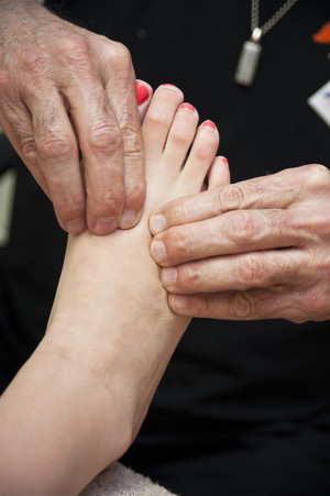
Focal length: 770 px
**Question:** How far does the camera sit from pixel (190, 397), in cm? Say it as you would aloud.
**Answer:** fifty-one centimetres

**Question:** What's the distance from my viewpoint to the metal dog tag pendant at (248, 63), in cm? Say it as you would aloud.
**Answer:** fifty centimetres

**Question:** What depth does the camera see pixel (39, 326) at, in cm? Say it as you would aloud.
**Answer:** fifty-five centimetres

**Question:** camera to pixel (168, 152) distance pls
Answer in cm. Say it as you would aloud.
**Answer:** forty-seven centimetres

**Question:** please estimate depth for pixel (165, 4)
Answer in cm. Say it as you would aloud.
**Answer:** fifty-two centimetres

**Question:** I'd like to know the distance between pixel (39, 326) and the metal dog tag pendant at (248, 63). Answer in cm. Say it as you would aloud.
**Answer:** twenty-three centimetres

